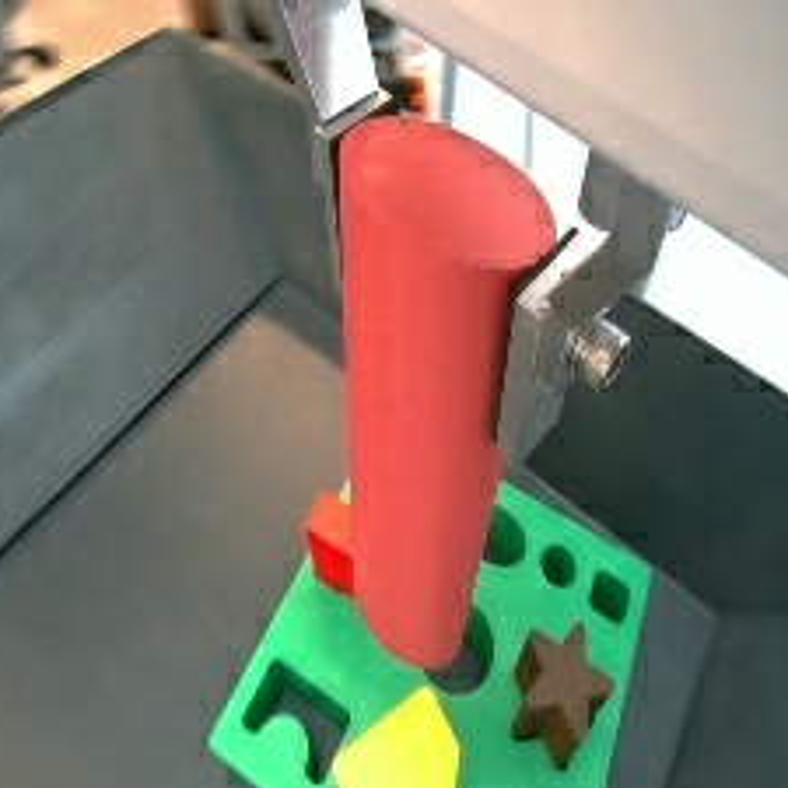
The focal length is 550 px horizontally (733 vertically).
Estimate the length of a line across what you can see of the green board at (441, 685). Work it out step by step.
Real size ≈ 22.5 cm
Edge pixels: (286, 602), (603, 773)
Size in pixels = √((603 − 286)² + (773 − 602)²) = 360 px
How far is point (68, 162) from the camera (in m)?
0.483
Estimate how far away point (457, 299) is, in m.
0.118
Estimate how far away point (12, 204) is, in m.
0.457
